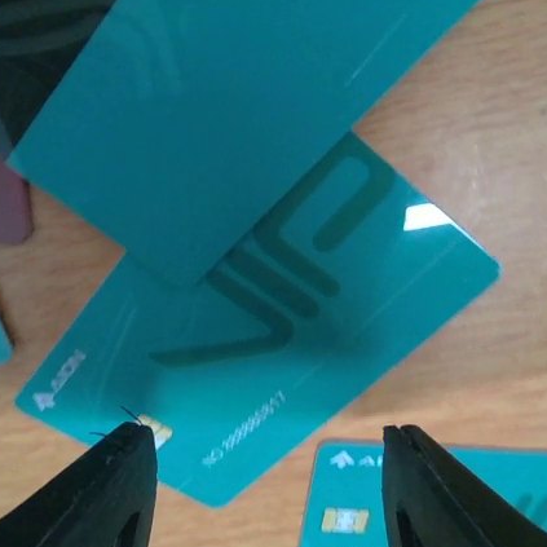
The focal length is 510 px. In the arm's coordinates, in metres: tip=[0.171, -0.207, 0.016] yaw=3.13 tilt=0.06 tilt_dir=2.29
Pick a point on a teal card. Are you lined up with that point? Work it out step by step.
Teal card: at (285, 342)
Going straight down, the gripper lands at: (268, 413)
Gap right in the picture ≈ 0.003 m
Gap up in the picture ≈ 0.018 m
Picture right, in the arm's axes = (cos(yaw), sin(yaw)) = (cos(3.13), sin(3.13)) = (-1.000, 0.012)
Picture up, in the arm's axes = (-sin(yaw), cos(yaw)) = (-0.012, -1.000)
Move = gap right · picture right + gap up · picture up = 0.003 · (-1.000, 0.012) + 0.018 · (-0.012, -1.000) = (-0.003, -0.018) m
Target = tip + move = (0.171, -0.207) + (-0.003, -0.018) = (0.168, -0.225) m
Distance to move = √((-0.003)² + (-0.018)²) = 0.018 m
Lined up (within 0.02 m)? 0.018 < 0.02, so yes
